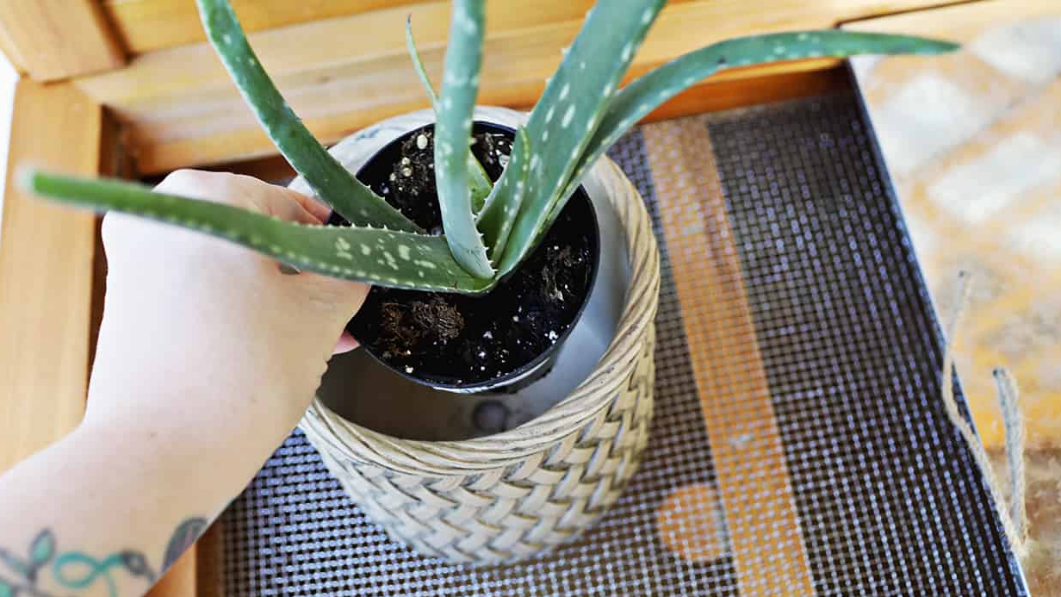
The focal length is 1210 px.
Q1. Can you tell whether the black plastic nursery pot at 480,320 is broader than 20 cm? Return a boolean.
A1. false

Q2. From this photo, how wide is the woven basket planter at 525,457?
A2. approx. 16.2 cm

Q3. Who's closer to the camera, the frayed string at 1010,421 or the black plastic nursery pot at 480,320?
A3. the black plastic nursery pot

